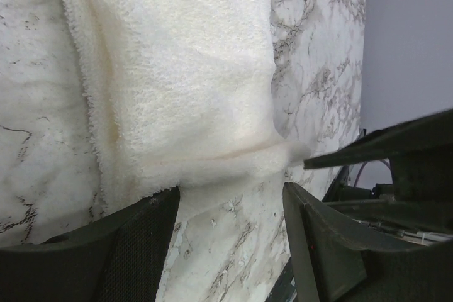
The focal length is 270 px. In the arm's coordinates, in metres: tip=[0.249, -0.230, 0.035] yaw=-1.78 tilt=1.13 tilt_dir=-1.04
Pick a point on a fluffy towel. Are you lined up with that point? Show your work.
Fluffy towel: pixel (177, 62)
Where the gripper would land if lowered vertically: (206, 183)
Offset right in the image ≈ -0.015 m
Offset up in the image ≈ 0.065 m
Image right, in the arm's axes = (cos(yaw), sin(yaw)) = (cos(-1.78), sin(-1.78)) = (-0.208, -0.978)
Image up, in the arm's axes = (-sin(yaw), cos(yaw)) = (0.978, -0.208)
Move = offset right * image right + offset up * image up = -0.015 * (-0.208, -0.978) + 0.065 * (0.978, -0.208) = (0.067, 0.001) m
Target = tip + move = (0.249, -0.230) + (0.067, 0.001) = (0.316, -0.229) m
Length of the move = sqrt(0.067^2 + 0.001^2) = 0.067 m
Lined up (within 0.02 m)? 0.067 >= 0.02, so no
